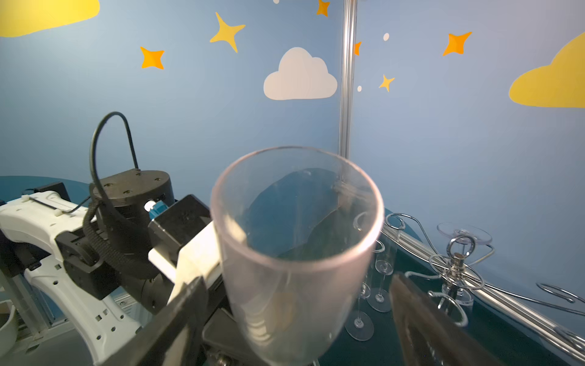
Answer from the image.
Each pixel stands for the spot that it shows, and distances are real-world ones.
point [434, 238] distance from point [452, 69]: 462 millimeters
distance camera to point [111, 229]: 178 millimeters
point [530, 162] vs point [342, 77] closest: point [530, 162]
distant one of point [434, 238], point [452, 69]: point [434, 238]
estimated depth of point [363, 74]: 769 millimeters
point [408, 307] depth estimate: 80 millimeters
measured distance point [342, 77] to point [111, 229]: 830 millimeters
